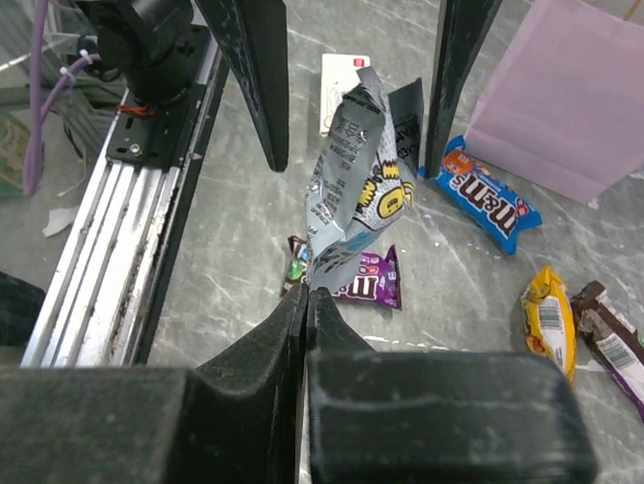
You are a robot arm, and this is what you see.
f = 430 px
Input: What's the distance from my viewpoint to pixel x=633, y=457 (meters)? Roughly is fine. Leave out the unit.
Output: 0.38
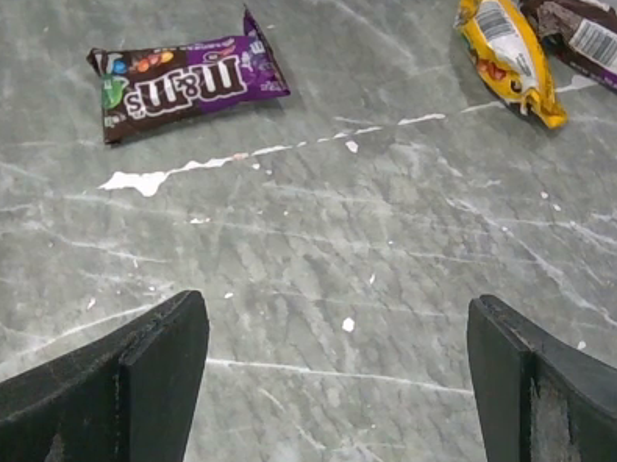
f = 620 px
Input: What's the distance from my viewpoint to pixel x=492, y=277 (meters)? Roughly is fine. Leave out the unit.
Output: 0.35
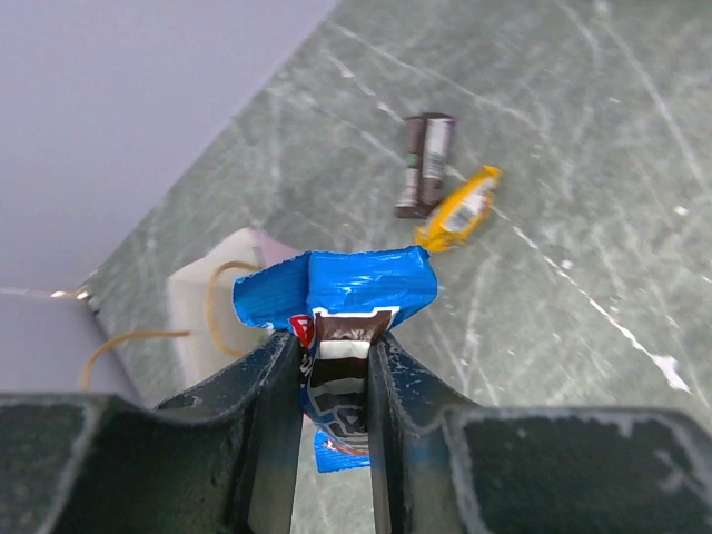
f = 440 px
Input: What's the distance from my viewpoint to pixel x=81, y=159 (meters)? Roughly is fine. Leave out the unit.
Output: 0.53
